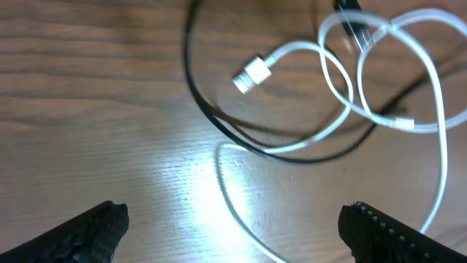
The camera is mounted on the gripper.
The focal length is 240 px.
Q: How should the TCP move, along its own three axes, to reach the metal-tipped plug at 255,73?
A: right by 0.6 inches, up by 1.3 inches, forward by 4.2 inches
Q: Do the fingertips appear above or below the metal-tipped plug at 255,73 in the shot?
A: below
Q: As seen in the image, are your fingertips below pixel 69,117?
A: yes
